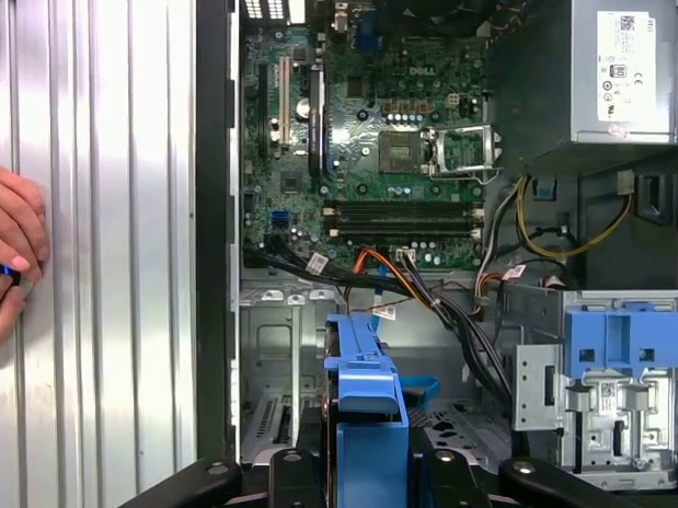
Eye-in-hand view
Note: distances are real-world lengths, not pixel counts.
Any idea how far point x=261, y=177 is from point x=76, y=246? Approximately 0.208 m.
Which sits closer to the camera, the cage at x=269, y=365 or the disk at x=364, y=410, in this frame? Pretty sure it's the disk.
What's the additional depth of point x=261, y=177 compared with point x=654, y=171? Point x=261, y=177 is farther by 0.098 m.
closer to camera: point x=4, y=446 or point x=628, y=387? That's point x=628, y=387.
Tell me how far into the scene point x=654, y=278 sits, measured from the camera. 0.344 m.
whether point x=586, y=459 is farther from the viewer than point x=76, y=246 no
